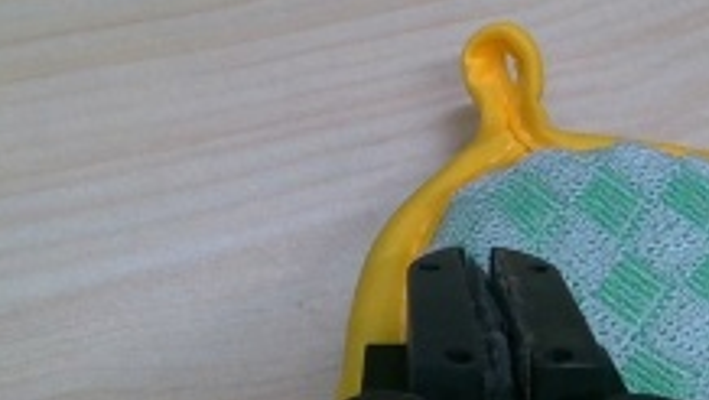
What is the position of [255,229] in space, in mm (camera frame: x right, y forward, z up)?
(-21, 155, -7)

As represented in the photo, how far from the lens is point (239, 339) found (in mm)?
145

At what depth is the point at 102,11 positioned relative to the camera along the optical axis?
0.588 feet

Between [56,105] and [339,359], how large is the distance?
3.46 inches

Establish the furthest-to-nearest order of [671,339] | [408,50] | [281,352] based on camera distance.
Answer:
[408,50], [281,352], [671,339]

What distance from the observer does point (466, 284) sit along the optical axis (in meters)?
0.097

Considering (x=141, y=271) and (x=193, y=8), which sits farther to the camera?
(x=193, y=8)

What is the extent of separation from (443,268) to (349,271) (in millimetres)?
48

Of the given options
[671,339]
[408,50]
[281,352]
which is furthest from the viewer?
[408,50]

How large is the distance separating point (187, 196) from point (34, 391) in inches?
1.98

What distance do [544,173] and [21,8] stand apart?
0.131 m

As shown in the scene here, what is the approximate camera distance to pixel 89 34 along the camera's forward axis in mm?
177

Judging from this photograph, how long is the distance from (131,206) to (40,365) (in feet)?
0.124

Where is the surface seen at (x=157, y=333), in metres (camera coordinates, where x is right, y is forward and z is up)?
(-0.040, 0.147, -0.028)

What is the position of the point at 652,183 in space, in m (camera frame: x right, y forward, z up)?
(0.056, 0.128, 0.003)

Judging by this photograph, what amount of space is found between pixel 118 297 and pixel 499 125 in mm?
89

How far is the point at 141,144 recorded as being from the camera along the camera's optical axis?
0.164 metres

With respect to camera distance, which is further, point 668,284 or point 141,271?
point 141,271

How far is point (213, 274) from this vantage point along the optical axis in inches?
5.95

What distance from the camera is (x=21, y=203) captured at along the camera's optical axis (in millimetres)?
159

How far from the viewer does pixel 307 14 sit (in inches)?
6.98

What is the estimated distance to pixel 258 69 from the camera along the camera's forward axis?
171 millimetres

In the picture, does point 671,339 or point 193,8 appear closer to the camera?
point 671,339
